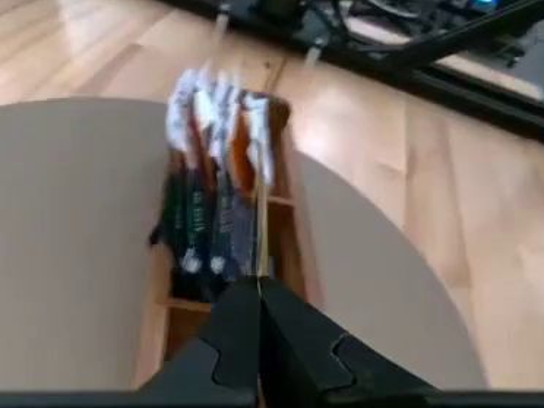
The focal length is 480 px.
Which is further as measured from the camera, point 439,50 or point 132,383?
point 439,50

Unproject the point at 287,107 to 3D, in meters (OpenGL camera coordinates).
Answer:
(0.009, 0.061, -0.305)

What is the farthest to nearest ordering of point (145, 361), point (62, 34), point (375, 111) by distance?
point (375, 111) > point (62, 34) > point (145, 361)

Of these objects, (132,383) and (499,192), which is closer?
(132,383)

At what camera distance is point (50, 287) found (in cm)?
22.8

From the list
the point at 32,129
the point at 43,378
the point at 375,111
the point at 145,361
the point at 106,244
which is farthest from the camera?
the point at 375,111

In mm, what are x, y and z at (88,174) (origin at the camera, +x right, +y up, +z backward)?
(-119, 19, -296)

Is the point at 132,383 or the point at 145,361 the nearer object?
the point at 145,361

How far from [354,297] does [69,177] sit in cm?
19.2

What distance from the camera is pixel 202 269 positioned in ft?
0.612

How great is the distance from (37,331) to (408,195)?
0.297m

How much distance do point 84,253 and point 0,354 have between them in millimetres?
70

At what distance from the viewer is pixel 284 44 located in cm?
53.6

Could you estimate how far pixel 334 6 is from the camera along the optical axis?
1.817 ft

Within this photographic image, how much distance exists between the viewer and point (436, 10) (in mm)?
3315

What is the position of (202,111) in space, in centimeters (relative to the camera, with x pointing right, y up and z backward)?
(-3.7, 4.8, -24.6)

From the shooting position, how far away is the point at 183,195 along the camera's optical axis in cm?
20.5

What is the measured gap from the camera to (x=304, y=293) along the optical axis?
215 mm

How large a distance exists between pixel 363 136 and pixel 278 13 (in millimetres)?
183

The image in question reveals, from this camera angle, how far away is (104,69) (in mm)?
395

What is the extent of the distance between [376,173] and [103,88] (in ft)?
0.773

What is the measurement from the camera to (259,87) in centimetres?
45.5

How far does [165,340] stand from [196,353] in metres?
0.119
